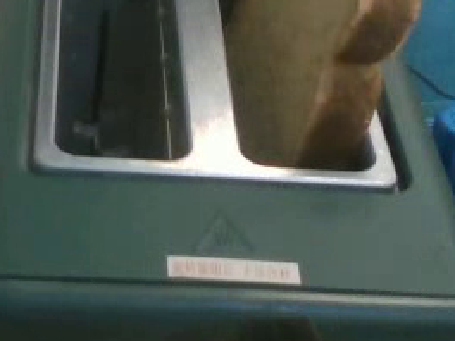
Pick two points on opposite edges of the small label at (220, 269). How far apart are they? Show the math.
Actual size ≈ 2.9 cm
Opposite edges: (167, 266), (298, 274)
Size in pixels = √((298 − 167)² + (274 − 266)²) = 131 px
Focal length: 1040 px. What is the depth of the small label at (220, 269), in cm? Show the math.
Depth = focal length × actual size ÷ size in pixels = 1040 × 2.9 ÷ 131 = 23.0 cm
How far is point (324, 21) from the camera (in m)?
0.271
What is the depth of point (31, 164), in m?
0.253
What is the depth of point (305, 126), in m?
0.270
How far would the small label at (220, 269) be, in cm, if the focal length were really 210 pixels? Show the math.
Depth = focal length × actual size ÷ size in pixels = 210 × 2.9 ÷ 131 = 4.6 cm
